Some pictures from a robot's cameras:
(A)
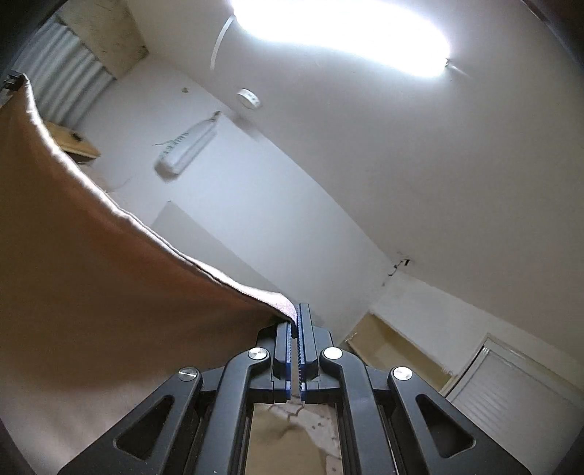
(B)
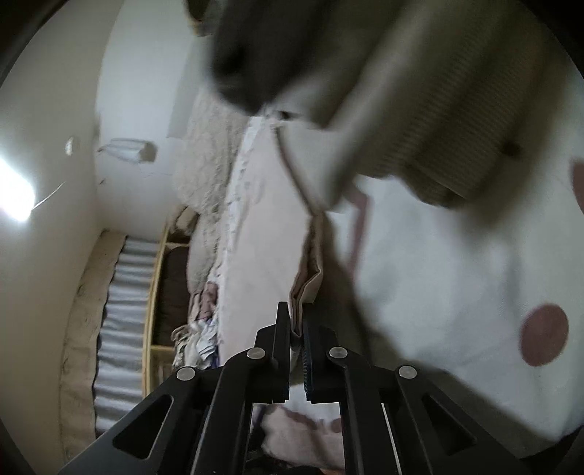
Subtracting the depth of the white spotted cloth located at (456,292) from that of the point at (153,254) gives 1431 mm.
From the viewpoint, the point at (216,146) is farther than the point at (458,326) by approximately 793 mm.
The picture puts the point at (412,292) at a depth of 96 mm.
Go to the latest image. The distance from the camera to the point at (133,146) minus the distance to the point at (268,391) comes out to 927 mm.
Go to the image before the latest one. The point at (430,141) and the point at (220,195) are 986 mm apart.
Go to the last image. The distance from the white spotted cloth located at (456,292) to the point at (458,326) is 15 mm.
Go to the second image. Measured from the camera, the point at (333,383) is 69 mm away.
